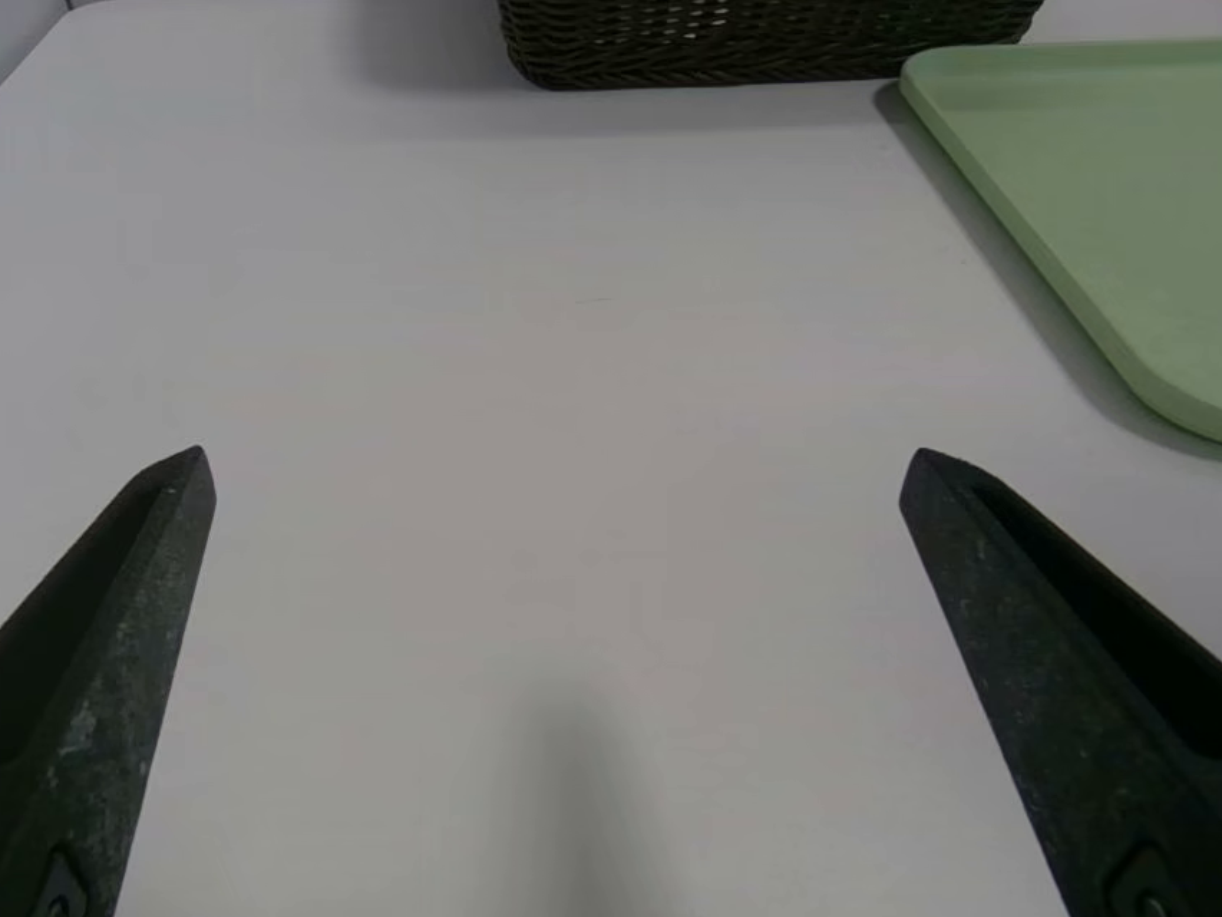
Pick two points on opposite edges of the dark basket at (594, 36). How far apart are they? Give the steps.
Physical span: about 23.1 cm
Opposite edges: (505, 38), (1017, 38)
Span in the image = 1017 - 505 = 512 px
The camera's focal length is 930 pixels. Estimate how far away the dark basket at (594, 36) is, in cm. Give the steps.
Depth = focal length * physical span / span in the image = 930 * 23.1 / 512 = 42.0 cm
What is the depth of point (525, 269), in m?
0.33
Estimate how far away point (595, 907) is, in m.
0.18
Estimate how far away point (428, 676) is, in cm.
21.3
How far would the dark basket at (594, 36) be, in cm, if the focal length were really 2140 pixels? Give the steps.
Depth = focal length * physical span / span in the image = 2140 * 23.1 / 512 = 96.6 cm
